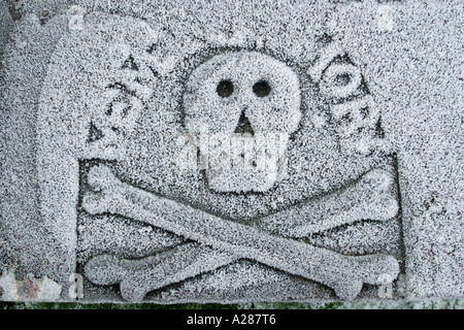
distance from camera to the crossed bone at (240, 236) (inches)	29.3
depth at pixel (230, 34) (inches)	29.6
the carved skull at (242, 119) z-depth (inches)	29.6
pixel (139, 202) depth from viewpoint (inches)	29.3
